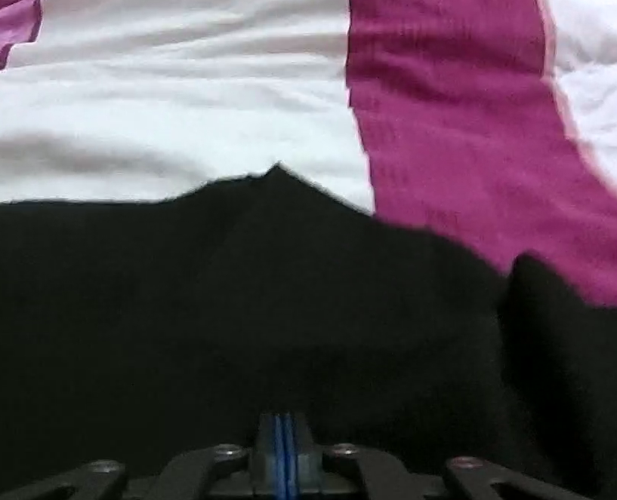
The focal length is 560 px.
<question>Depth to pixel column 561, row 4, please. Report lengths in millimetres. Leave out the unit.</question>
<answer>481</answer>
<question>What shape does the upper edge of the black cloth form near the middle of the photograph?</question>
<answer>A pointed peak</answer>
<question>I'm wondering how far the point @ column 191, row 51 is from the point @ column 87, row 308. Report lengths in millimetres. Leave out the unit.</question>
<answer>307</answer>
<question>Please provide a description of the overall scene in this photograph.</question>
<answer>A dark black cloth covers the lower portion of the view, lying over a wrinkled fabric with white and magenta areas. At the bottom edge, part of a dark mechanical gripper with a blue strip at its centre is visible.</answer>
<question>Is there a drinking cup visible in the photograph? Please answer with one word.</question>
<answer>No</answer>
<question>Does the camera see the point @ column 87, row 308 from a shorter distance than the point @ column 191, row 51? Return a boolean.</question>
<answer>True</answer>
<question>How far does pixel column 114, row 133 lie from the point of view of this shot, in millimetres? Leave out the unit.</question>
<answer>296</answer>
